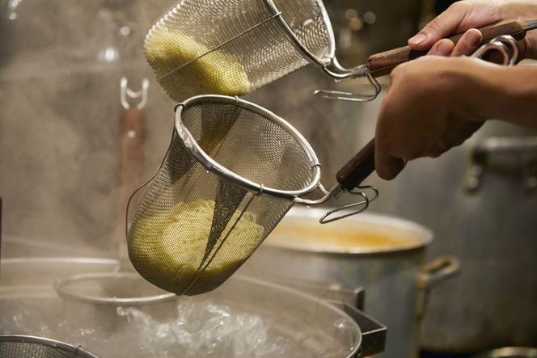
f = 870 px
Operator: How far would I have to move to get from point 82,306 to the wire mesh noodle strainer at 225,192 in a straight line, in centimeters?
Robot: 20.9 cm
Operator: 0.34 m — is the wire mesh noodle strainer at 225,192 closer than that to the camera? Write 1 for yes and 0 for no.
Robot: 0
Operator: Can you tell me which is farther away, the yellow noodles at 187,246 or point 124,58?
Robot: point 124,58
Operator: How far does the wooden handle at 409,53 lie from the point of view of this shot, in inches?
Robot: 32.0 in
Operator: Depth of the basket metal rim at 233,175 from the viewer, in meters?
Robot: 0.728 m
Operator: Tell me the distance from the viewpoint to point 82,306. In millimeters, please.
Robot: 868 mm
